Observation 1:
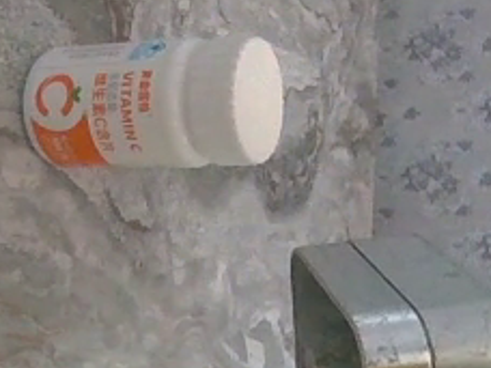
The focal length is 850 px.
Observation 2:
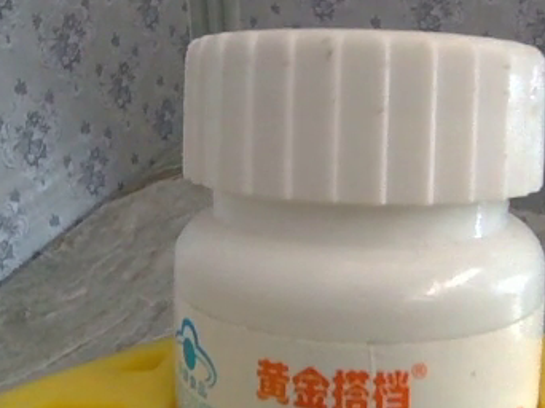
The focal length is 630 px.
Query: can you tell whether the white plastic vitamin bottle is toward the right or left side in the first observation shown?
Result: left
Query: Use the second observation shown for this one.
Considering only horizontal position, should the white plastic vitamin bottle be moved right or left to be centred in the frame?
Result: left
